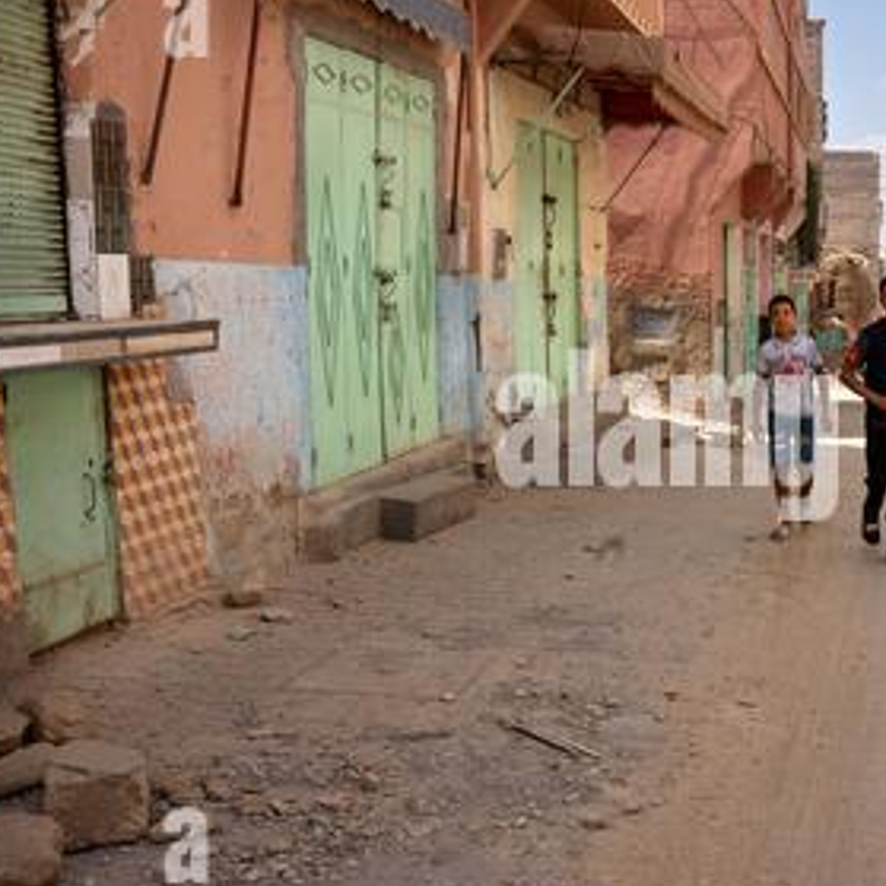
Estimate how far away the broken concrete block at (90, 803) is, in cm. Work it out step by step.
Edge pixels: (87, 740), (87, 849)
Real size ≈ 29.0 cm
Size in the image = 849 − 740 = 109 px
Focal length ≈ 1540 px
Depth = focal length × real size / size in the image = 1540 × 29.0 / 109 = 409.7 cm
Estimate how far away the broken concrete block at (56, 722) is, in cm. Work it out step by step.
Edge pixels: (20, 708), (83, 709)
Real size ≈ 19.7 cm
Size in the image = √((83 − 20)² + (709 − 708)²) = 63 px
Depth = focal length × real size / size in the image = 1540 × 19.7 / 63 = 481.6 cm
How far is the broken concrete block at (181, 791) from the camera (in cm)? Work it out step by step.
Edge pixels: (152, 790), (203, 790)
Real size ≈ 15.0 cm
Size in the image = 203 − 152 = 51 px
Depth = focal length × real size / size in the image = 1540 × 15.0 / 51 = 452.9 cm
